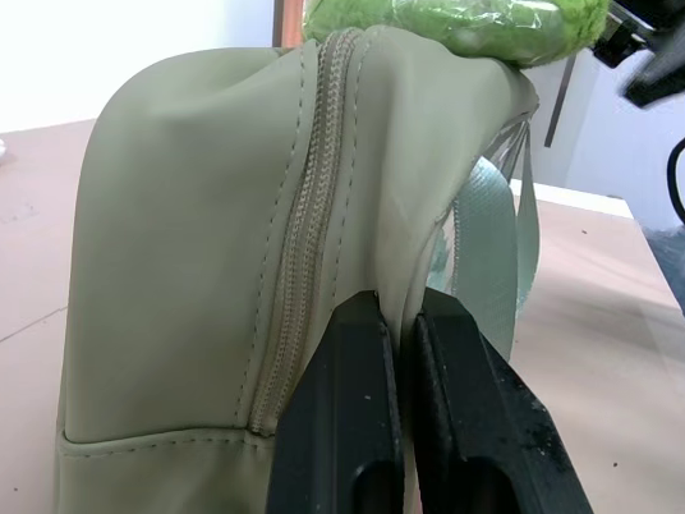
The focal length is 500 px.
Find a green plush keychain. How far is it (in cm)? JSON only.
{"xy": [527, 28], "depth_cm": 11.6}
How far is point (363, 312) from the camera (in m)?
0.08
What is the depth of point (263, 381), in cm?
10.5
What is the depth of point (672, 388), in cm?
30.3
